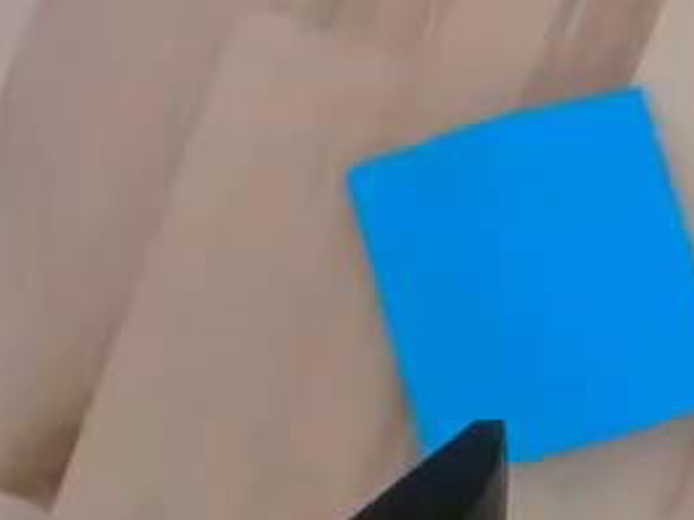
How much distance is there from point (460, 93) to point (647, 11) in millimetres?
49

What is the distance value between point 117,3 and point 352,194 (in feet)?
0.248

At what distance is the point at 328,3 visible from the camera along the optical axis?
0.709ft

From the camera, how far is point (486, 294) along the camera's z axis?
7.67 inches

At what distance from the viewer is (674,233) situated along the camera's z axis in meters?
0.187

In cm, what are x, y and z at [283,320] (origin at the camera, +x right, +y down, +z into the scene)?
(-1.4, 1.5, 21.5)

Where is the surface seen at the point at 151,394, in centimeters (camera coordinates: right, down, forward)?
(-4.6, 3.3, 22.2)

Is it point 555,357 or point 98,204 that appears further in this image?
point 98,204

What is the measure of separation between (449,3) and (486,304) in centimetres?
7.4

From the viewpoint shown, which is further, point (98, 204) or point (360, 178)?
point (98, 204)

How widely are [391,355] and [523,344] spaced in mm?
34

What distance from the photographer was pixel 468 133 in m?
0.198

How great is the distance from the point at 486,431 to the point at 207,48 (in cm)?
14.9

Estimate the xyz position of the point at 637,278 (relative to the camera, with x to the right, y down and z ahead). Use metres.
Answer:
(0.066, 0.004, 0.187)

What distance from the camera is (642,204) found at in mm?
189

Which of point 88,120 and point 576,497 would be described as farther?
point 88,120

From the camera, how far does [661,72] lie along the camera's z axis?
0.197m

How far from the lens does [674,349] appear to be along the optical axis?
185 millimetres

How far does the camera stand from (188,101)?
0.731 ft

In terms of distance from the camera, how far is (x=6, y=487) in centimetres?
22.9

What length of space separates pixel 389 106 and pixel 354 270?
40mm
